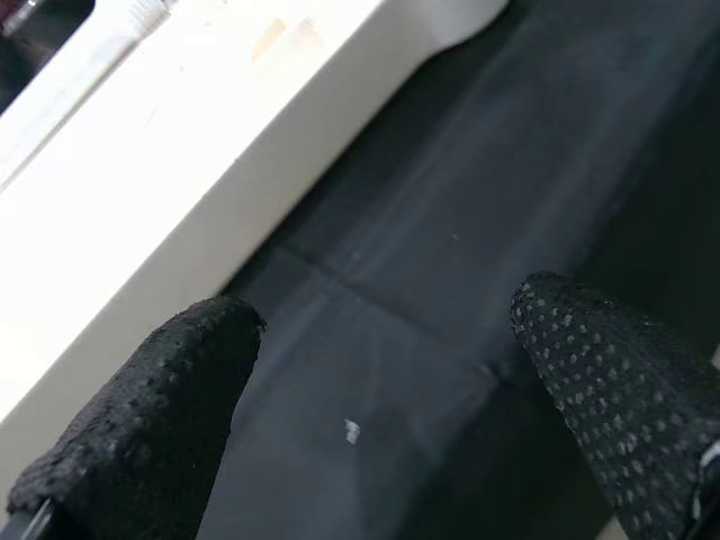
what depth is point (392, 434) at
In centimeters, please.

15 centimeters

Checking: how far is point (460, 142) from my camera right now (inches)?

8 inches

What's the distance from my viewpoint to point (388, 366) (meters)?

0.16 meters

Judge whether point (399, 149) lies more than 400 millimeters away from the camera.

No

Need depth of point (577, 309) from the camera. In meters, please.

0.08 meters

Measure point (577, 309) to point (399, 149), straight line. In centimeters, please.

14 centimeters

